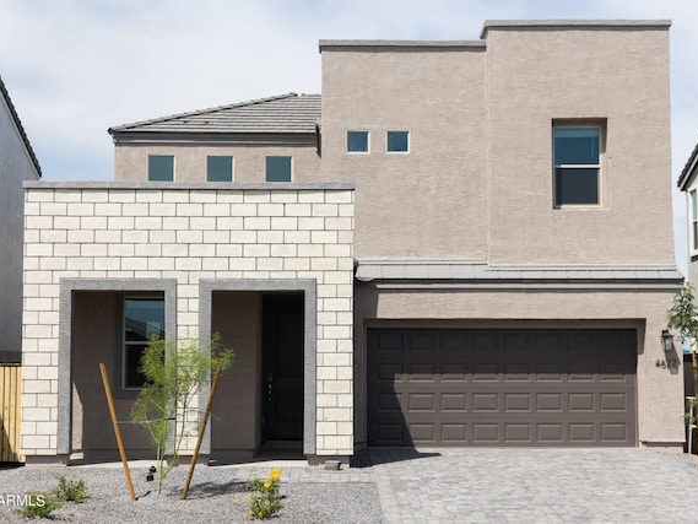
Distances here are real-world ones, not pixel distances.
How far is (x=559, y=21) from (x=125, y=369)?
1036 centimetres

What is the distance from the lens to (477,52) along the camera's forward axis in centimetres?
1746

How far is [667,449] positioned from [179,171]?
1188 centimetres

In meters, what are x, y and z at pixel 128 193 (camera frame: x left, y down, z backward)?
(3.54, -1.10, -14.23)

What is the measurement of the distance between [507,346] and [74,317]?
7.79 m

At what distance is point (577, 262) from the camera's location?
1677 cm

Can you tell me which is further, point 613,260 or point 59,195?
point 613,260

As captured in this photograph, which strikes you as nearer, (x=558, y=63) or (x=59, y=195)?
(x=59, y=195)

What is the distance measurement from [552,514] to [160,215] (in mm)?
7559

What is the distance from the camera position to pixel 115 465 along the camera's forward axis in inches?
564

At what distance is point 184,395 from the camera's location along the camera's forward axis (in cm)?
1212

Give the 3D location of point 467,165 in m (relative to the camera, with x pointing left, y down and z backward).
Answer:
(-2.33, -1.89, -17.32)

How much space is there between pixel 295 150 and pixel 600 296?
788 centimetres

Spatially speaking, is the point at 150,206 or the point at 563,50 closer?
the point at 150,206

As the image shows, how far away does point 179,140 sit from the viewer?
20274 millimetres

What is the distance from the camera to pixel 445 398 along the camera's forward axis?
648 inches

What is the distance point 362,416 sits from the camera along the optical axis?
52.8ft

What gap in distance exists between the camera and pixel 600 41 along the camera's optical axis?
55.9ft

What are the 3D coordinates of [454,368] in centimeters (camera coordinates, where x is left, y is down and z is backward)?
(-197, 199, -1653)

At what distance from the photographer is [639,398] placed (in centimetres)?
1635

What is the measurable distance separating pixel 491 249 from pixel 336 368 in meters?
4.39
